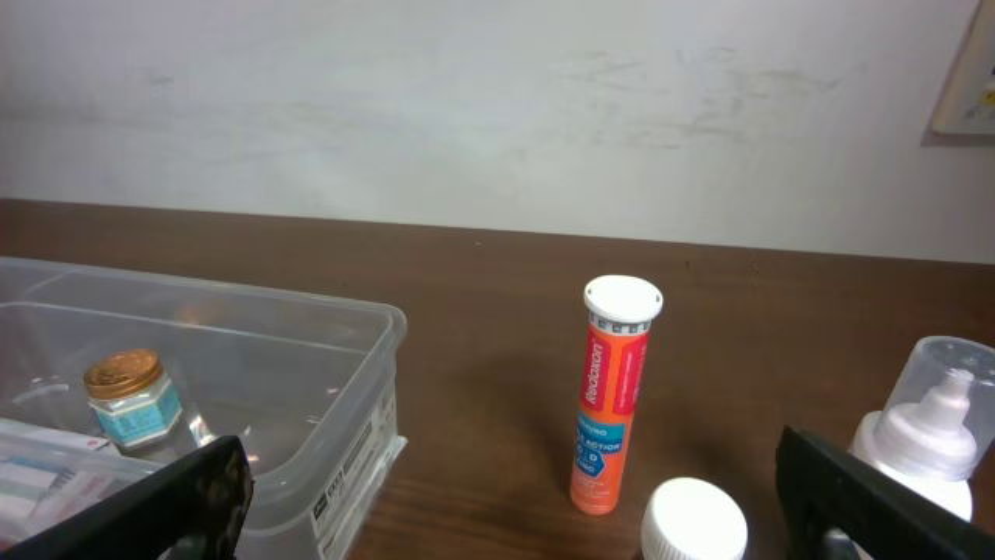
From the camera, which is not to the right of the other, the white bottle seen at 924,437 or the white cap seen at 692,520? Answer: The white cap
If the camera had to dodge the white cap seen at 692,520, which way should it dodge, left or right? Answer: Left
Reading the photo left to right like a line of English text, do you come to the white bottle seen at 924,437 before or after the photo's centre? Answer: After
